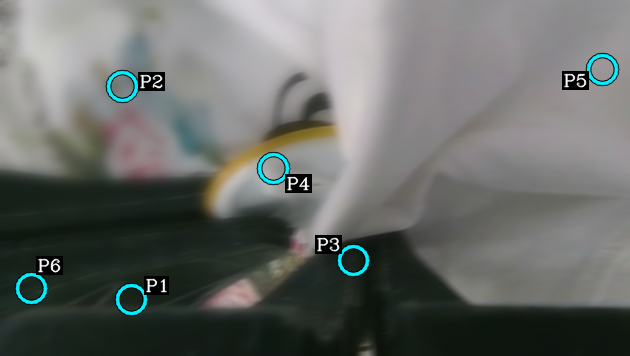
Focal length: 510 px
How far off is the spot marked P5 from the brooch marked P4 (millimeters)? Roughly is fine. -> 74
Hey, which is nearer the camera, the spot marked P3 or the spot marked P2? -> spot marked P3
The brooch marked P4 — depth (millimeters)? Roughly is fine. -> 116
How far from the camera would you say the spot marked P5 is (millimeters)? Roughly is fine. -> 98
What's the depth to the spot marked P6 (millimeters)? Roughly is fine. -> 108
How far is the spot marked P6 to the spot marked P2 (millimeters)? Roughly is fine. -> 131
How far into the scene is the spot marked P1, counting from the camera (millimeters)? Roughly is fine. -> 124
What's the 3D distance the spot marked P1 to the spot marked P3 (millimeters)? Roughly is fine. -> 56
